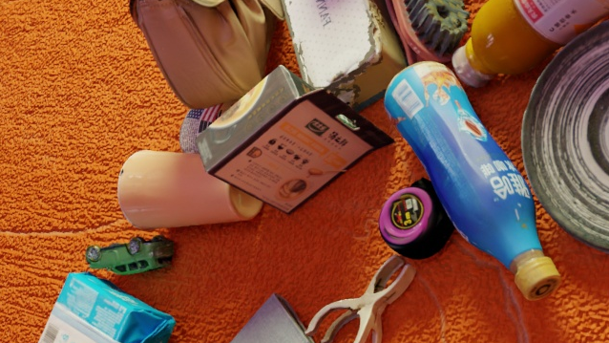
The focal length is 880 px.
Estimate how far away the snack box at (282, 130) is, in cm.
75.1
